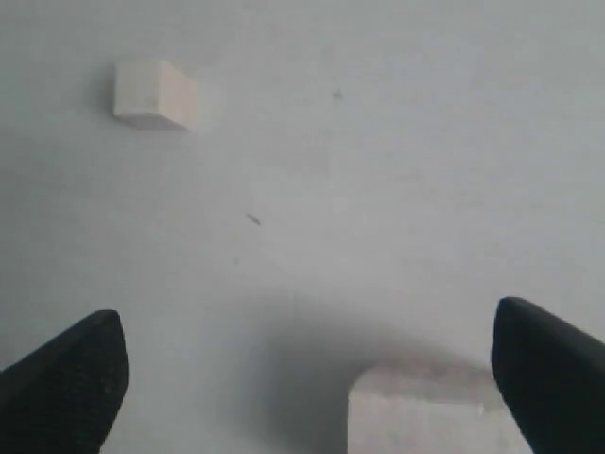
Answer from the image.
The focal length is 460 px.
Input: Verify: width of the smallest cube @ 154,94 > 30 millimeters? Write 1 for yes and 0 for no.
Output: 1
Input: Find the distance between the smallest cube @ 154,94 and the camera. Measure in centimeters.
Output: 34.6 centimeters or so.
